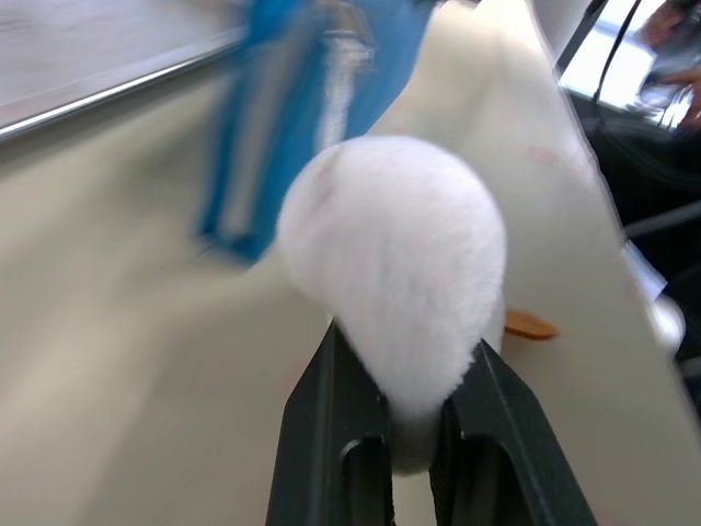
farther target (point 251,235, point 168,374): point 251,235
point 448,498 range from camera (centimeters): 6.1
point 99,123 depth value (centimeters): 15.6
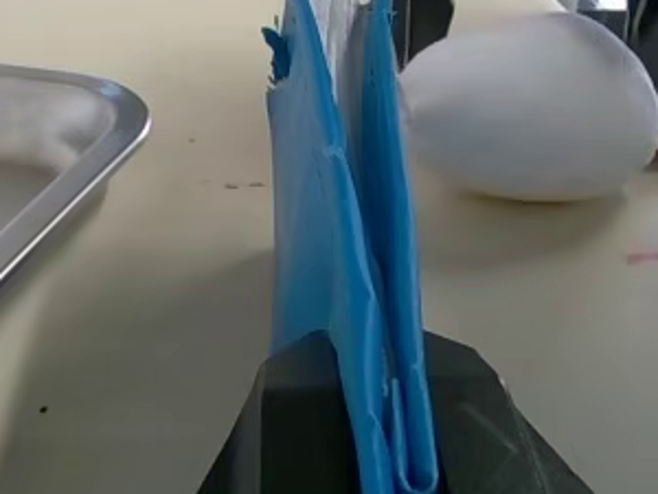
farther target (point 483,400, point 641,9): point 641,9
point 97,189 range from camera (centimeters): 23.2
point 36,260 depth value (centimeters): 22.6
